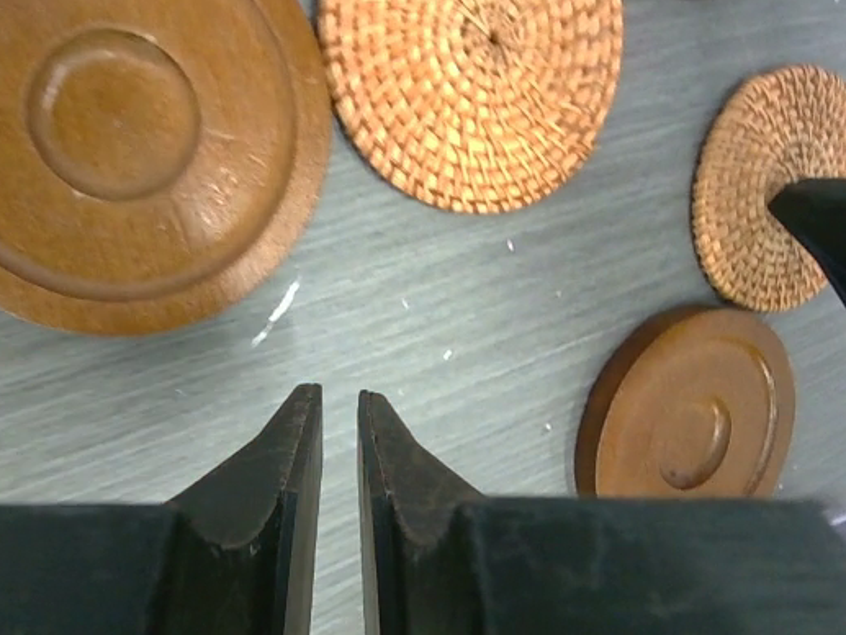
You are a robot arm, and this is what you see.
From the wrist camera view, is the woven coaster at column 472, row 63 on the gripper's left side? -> no
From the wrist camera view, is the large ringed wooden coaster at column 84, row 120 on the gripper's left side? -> yes
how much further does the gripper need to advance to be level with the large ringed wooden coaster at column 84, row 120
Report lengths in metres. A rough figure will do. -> 0.06 m
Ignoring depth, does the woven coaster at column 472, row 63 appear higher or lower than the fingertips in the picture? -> higher
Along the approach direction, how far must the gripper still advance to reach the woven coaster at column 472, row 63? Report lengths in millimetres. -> 100 mm
